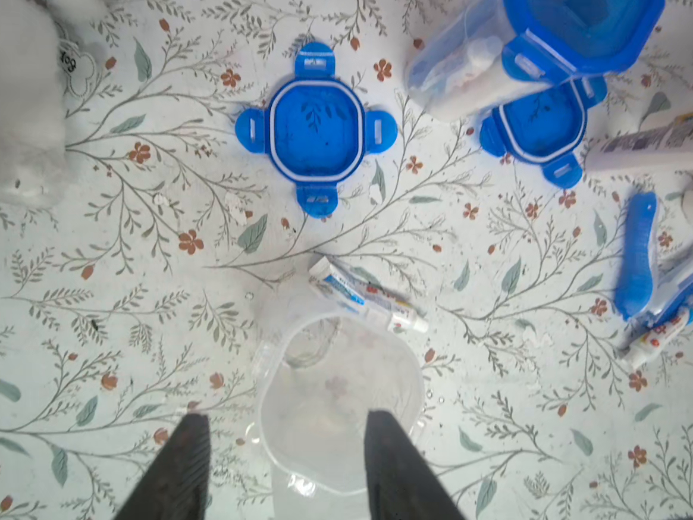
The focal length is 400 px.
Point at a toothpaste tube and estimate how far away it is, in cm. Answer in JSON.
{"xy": [386, 312], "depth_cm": 31.3}
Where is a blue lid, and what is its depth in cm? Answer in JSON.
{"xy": [314, 131], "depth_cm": 32.1}
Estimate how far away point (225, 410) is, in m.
0.315
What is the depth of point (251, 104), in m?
0.318
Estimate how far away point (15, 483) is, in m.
0.299
